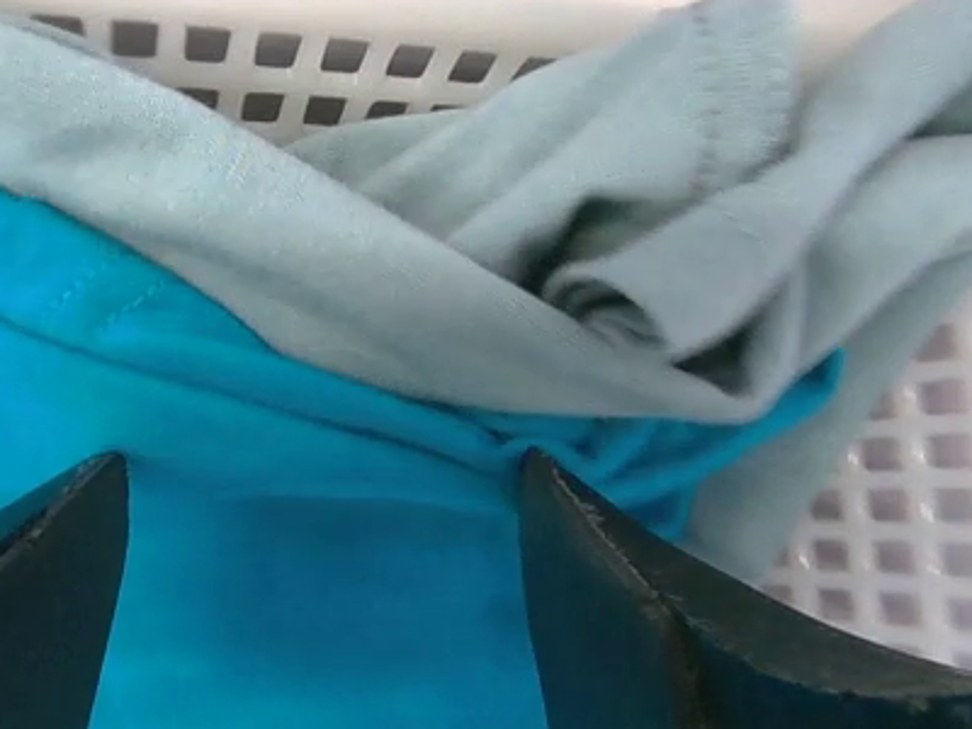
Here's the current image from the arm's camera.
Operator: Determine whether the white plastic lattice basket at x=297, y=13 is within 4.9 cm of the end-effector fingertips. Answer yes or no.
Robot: no
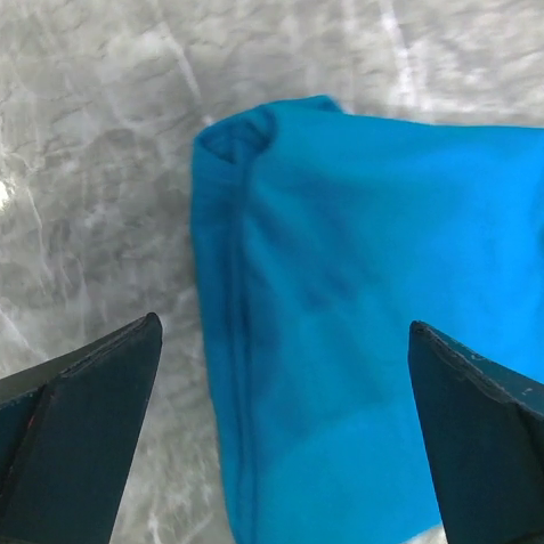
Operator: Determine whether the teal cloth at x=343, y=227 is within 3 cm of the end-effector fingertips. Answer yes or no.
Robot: no
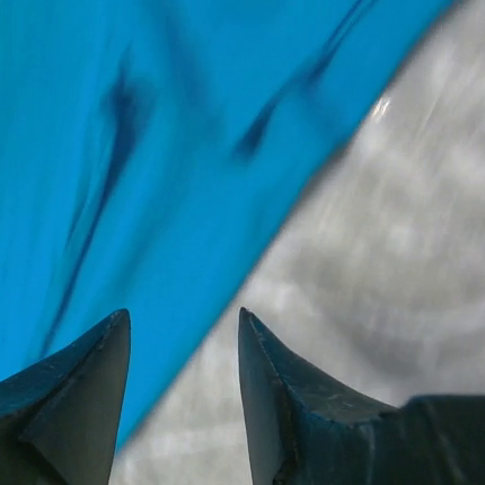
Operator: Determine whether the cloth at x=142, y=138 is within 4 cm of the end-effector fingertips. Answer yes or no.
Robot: no
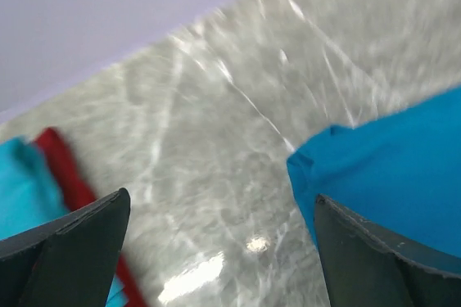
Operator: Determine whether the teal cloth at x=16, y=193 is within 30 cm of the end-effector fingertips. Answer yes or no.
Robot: yes
